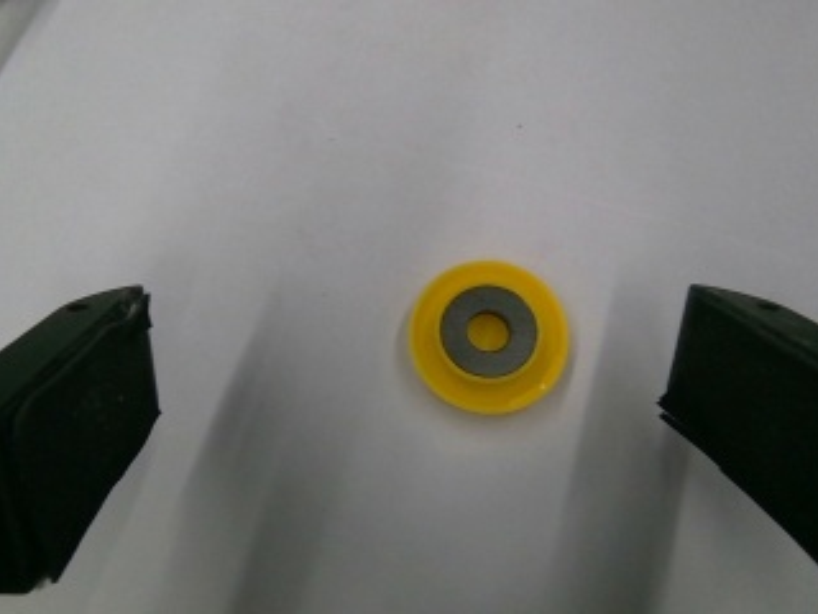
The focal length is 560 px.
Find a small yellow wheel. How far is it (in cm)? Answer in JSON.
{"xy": [486, 336], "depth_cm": 10.8}
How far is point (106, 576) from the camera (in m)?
0.104
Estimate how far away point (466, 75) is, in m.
0.130
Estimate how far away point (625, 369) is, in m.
0.108
